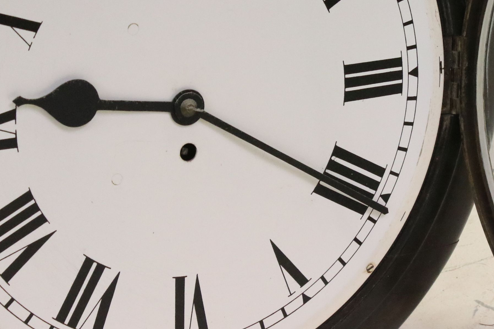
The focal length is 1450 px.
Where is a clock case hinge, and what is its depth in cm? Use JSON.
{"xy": [452, 74], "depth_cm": 79.6}
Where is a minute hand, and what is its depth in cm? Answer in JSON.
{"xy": [295, 163], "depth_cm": 76.6}
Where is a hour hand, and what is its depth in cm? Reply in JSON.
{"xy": [85, 104], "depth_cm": 70.0}
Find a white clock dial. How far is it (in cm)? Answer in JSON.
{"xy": [156, 27], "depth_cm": 71.8}
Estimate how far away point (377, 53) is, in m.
0.777
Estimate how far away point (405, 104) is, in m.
0.790
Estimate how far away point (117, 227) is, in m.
0.722
